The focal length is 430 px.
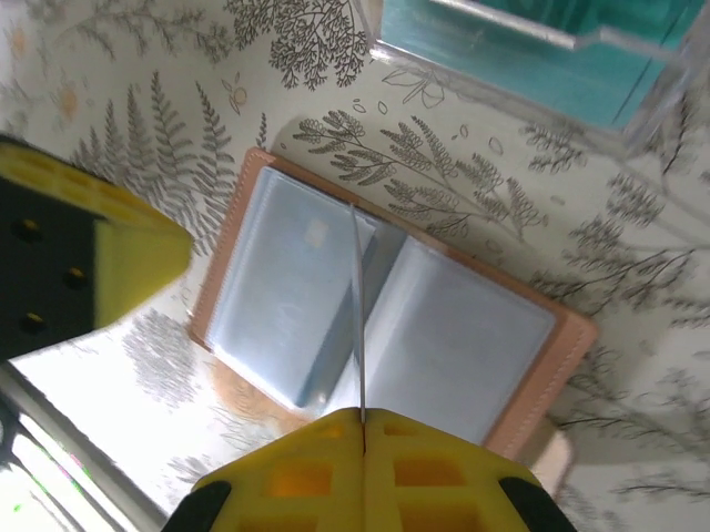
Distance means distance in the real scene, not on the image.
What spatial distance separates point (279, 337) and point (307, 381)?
0.077 feet

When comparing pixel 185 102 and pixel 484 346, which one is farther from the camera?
pixel 185 102

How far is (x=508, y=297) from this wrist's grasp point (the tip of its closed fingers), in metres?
0.082

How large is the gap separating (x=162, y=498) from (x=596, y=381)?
0.820 feet

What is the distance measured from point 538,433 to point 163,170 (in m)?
0.215

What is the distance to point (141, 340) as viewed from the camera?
0.250m

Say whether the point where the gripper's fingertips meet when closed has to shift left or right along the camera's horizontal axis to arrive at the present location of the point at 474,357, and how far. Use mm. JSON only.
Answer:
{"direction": "right", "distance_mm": 42}

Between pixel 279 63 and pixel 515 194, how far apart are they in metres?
0.117

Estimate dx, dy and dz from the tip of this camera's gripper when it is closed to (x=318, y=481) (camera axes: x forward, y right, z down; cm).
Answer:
(-2.1, -0.8, 0.0)

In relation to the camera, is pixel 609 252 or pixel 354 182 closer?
pixel 609 252

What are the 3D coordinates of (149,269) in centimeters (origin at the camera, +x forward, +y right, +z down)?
(13.8, -6.7, 0.1)

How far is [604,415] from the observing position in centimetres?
15.4

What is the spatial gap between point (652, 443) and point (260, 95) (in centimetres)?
20.8

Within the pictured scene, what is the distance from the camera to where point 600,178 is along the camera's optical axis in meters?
0.146

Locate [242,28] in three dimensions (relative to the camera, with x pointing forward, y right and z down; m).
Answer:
(0.197, -0.053, -0.109)

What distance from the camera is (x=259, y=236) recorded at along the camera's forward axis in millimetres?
192

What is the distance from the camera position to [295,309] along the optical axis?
0.188 meters

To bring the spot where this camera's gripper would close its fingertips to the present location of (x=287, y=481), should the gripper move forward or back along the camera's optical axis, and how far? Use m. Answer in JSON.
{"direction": "back", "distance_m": 0.021}

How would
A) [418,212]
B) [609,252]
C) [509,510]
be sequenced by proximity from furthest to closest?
[418,212] > [609,252] > [509,510]

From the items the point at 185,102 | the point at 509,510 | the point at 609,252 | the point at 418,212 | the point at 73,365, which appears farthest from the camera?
the point at 73,365

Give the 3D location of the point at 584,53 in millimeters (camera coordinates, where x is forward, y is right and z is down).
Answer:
(121, 64, -60)

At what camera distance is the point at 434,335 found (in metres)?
0.164

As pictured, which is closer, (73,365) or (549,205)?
(549,205)

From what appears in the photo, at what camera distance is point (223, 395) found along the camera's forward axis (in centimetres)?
22.8

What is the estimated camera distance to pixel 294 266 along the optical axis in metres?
0.186

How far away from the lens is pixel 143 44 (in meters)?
0.222

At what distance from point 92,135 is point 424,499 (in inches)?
10.62
